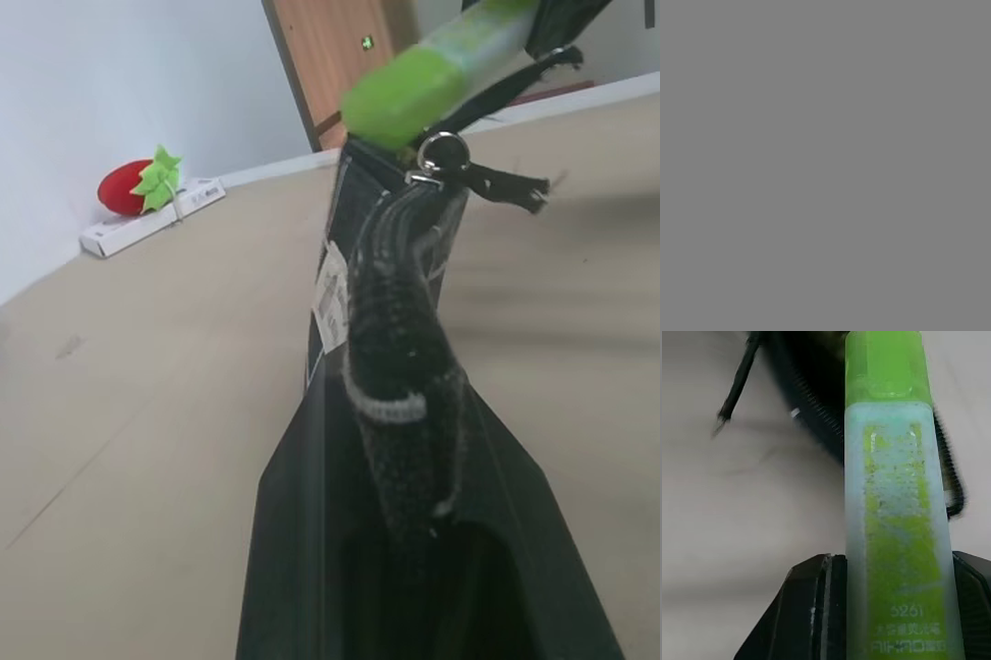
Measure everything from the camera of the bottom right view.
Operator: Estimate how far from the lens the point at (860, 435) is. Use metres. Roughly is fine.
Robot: Approximately 0.11 metres.
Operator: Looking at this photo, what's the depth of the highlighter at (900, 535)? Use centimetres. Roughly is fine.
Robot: Approximately 9 centimetres.
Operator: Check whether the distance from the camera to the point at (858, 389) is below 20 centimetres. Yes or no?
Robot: Yes.
